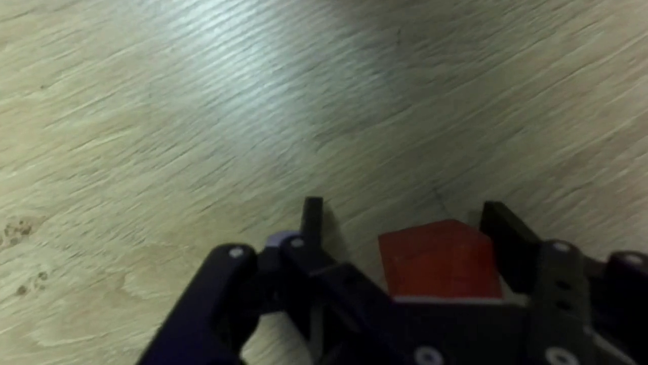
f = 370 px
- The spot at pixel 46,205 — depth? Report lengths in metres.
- Estimated at 0.176 m.
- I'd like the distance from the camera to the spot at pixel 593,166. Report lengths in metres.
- Maybe 0.182 m.
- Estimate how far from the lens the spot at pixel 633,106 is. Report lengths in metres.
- Around 0.181 m.
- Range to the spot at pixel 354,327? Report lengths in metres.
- Roughly 0.081 m from the viewpoint.
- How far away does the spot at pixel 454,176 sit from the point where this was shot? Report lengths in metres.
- It's about 0.179 m away.
